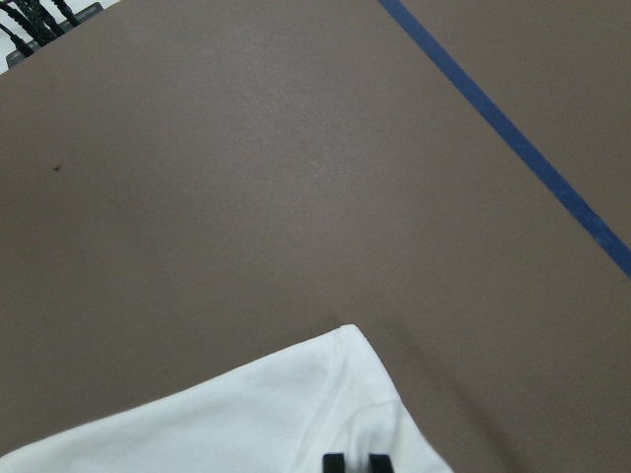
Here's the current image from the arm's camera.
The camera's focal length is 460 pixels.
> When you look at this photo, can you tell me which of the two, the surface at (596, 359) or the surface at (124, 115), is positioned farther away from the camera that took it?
the surface at (124, 115)
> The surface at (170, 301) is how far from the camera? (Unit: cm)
23.5 centimetres
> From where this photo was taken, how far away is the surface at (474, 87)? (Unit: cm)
25.6 centimetres
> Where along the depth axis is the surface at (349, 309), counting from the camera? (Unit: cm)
22.7 centimetres
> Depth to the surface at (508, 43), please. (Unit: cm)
26.2 centimetres
